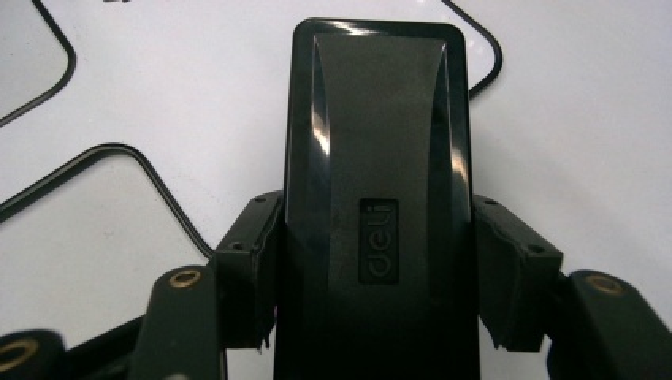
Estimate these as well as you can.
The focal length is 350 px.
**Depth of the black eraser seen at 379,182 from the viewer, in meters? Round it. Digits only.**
0.08

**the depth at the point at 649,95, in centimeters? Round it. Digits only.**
15

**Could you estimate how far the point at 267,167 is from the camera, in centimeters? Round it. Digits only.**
14

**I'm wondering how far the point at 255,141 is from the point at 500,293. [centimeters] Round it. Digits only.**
11

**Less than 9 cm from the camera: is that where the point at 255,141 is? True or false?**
False.

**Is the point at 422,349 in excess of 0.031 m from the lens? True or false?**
True.

